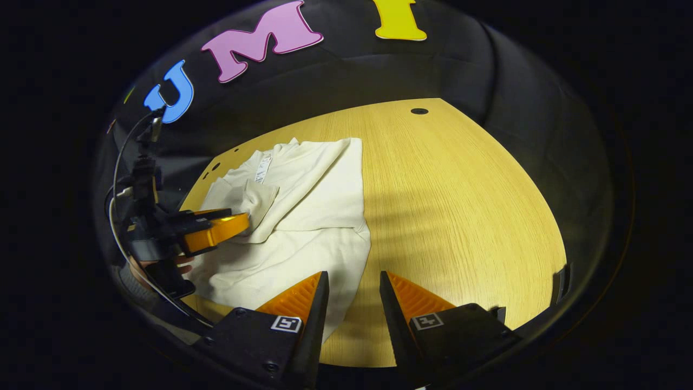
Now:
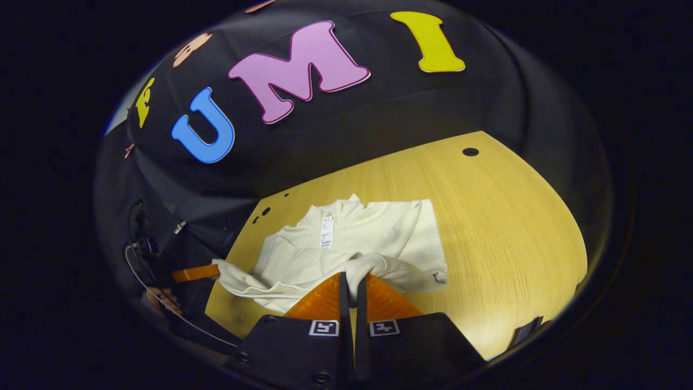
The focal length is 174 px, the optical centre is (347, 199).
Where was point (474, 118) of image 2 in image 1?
[431, 85]
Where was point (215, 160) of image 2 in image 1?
[174, 119]
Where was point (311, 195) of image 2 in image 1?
[256, 148]
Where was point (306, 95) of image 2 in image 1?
[260, 57]
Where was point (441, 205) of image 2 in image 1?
[372, 150]
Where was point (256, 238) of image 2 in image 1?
[204, 188]
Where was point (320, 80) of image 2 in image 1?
[275, 44]
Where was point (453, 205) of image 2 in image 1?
[384, 151]
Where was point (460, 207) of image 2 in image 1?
[390, 153]
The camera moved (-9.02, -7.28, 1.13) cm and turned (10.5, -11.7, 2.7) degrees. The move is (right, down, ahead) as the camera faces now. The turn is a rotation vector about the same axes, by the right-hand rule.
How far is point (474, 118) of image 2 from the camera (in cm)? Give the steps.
Match in image 1: (431, 85)
Lens distortion: too large to triangulate
Depth by eye ~ 45.5 cm
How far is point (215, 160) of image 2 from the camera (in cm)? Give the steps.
Match in image 1: (174, 119)
Lens distortion: too large to triangulate
Depth by eye ~ 53.4 cm
